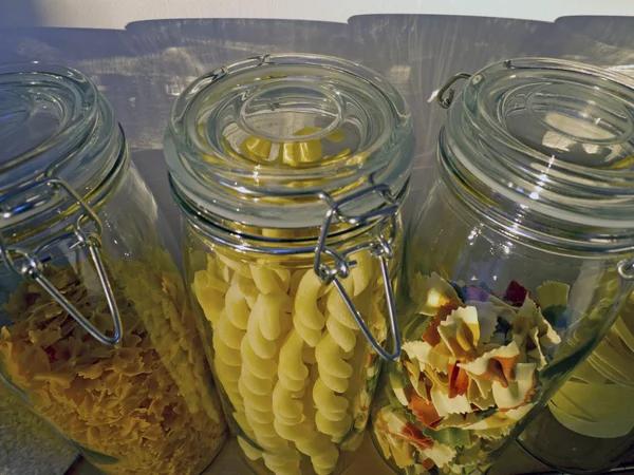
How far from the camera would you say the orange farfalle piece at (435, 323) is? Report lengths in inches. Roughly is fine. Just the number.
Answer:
16
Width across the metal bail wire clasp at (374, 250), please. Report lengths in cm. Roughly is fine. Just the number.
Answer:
3
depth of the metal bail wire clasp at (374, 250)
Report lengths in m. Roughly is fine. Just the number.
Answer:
0.36
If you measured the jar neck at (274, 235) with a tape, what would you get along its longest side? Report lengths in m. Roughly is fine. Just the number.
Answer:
0.09
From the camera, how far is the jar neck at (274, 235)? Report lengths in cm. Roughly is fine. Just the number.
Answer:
36
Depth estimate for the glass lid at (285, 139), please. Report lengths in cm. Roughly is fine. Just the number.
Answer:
37
